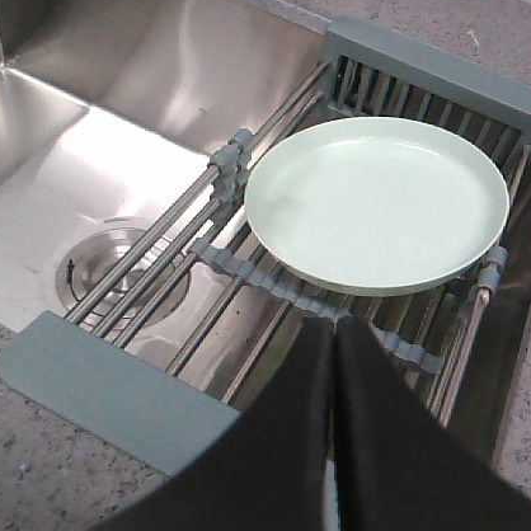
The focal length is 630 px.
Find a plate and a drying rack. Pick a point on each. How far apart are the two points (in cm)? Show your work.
Plate: pixel (370, 206), depth ~ 45.5 cm
Drying rack: pixel (372, 73), depth ~ 51.3 cm
Difference in the image plane ~ 10.9 cm
Depth difference = 51.3 - 45.5 = 5.8 cm
Straight-line distance = sqrt(difference in the image plane**2 + depth difference**2) = sqrt(10.9**2 + 5.8**2) = 12.3 cm
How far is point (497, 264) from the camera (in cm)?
37.6
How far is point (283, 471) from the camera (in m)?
0.069
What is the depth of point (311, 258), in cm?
41.3
